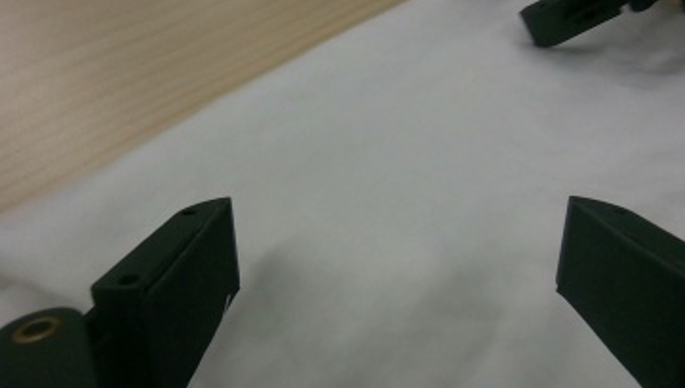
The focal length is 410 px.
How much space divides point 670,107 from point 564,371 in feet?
0.466

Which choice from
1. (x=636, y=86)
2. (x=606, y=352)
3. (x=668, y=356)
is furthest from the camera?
(x=636, y=86)

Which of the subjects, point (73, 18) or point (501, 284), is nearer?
point (501, 284)

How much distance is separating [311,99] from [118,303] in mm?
126

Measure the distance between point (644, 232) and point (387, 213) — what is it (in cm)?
8.0

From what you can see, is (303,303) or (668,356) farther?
(303,303)

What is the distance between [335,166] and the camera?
15.3cm

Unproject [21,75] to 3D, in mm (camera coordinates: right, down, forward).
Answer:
(-134, -50, 179)

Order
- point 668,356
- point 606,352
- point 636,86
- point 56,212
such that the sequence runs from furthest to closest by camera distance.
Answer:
1. point 636,86
2. point 56,212
3. point 606,352
4. point 668,356

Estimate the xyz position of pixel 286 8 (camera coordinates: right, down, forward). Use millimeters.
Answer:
(-29, -97, 216)

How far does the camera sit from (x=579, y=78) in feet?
0.619

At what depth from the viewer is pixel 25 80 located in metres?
0.177

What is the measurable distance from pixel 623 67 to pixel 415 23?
4.15 inches

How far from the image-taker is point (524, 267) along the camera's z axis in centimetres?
13.1

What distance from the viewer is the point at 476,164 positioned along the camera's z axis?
0.513 feet

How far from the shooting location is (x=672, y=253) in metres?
0.066

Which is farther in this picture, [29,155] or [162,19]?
[162,19]

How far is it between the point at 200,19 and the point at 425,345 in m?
0.184

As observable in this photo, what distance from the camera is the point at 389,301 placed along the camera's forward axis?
0.123 metres

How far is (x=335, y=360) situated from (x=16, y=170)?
0.425 feet

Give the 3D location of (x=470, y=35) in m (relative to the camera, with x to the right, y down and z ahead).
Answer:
(0.066, -0.081, 0.206)

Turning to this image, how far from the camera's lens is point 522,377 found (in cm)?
11.1

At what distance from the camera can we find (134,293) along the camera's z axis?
0.062m
